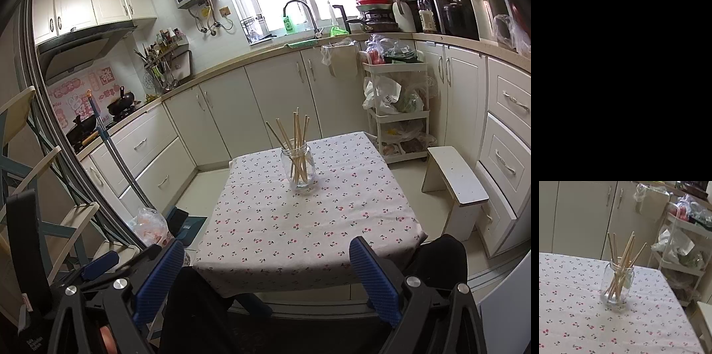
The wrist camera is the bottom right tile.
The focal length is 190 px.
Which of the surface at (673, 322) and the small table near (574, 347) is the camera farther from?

surface at (673, 322)

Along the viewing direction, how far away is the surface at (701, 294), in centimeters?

136.0

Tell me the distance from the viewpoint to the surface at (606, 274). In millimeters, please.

529

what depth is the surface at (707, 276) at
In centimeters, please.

133.8

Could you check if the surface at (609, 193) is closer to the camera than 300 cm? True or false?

true

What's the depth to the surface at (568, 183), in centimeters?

115.9

